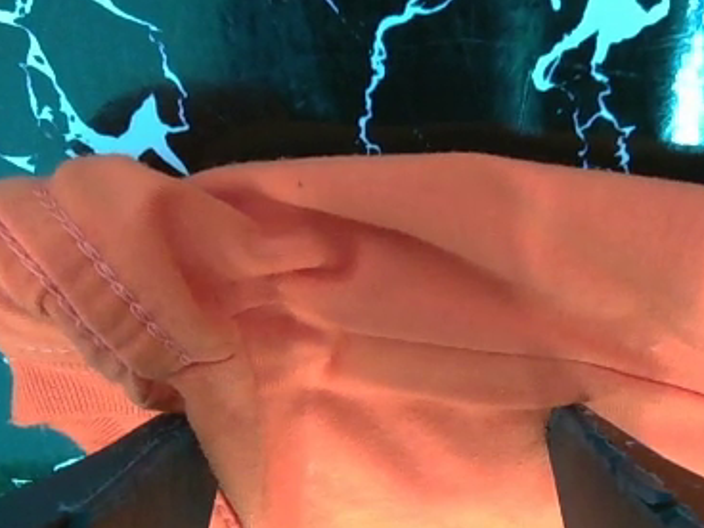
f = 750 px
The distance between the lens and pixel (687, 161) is 12.1 centimetres.
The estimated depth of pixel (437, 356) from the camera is 13.5 centimetres.
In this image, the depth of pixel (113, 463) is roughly 10.0 centimetres.
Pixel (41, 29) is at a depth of 12.9 centimetres.
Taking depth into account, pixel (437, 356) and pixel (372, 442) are 2.2 centimetres apart.
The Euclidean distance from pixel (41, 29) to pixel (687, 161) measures 10.9 centimetres.
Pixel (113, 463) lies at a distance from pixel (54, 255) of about 4.0 centimetres.
